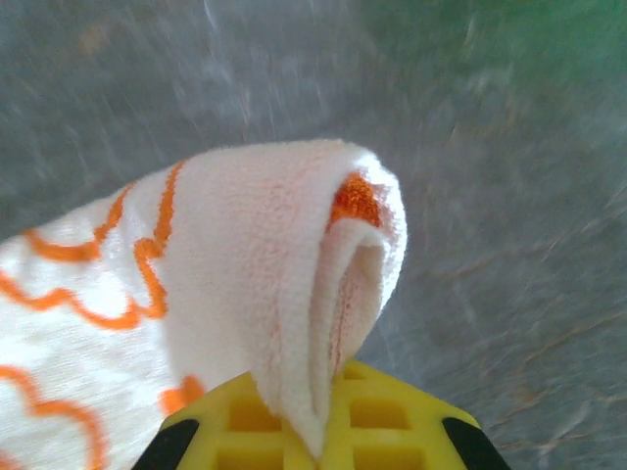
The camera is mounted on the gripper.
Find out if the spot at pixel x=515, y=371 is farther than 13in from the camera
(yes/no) no
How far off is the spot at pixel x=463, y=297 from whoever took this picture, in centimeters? 19.2cm from the camera.
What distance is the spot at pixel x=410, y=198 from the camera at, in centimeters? Maybe 19.4cm.
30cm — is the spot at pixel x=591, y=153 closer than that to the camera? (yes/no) yes
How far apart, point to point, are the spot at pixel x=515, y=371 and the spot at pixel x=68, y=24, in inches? Around 11.3in.
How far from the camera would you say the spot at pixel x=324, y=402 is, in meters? It's about 0.068m away.
